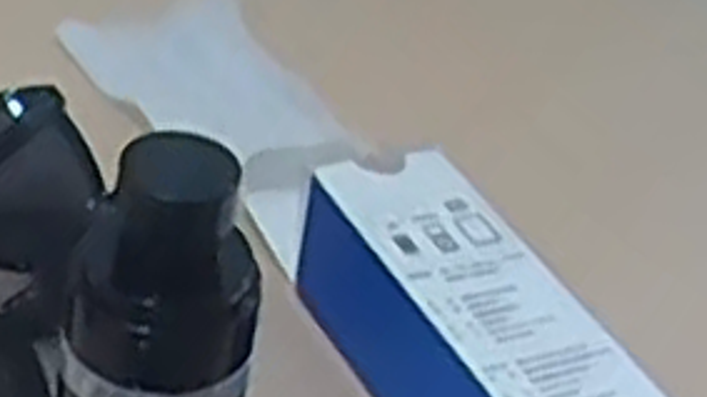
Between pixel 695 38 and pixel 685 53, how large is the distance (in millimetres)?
35

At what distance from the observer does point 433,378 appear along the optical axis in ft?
1.276

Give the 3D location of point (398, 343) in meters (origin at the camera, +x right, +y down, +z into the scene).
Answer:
(0.012, 0.039, 0.401)

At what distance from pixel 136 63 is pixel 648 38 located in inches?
19.43

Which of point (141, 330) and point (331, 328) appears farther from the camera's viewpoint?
point (331, 328)

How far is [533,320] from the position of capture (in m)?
0.395

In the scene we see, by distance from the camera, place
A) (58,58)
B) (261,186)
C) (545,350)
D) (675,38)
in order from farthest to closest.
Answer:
(675,38) > (58,58) > (261,186) > (545,350)

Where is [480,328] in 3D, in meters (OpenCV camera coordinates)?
(0.033, 0.034, 0.387)

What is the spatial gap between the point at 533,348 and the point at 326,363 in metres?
0.076

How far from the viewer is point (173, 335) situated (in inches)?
10.44

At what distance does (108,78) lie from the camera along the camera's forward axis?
1.781ft

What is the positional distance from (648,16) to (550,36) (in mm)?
97

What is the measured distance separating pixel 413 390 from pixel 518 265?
0.150 feet

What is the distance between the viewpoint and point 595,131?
109.5 cm

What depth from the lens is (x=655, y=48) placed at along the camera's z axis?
0.973m

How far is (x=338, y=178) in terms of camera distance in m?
0.428

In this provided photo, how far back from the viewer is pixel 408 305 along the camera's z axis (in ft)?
1.290

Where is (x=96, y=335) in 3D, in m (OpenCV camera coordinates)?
(-0.047, 0.025, 0.265)

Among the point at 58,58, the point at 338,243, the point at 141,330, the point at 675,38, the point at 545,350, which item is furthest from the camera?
the point at 675,38

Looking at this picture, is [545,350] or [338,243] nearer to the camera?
[545,350]

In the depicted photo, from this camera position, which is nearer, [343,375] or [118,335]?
[118,335]

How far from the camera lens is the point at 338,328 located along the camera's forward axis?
1.435 ft

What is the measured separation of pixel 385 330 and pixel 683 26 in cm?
57.1
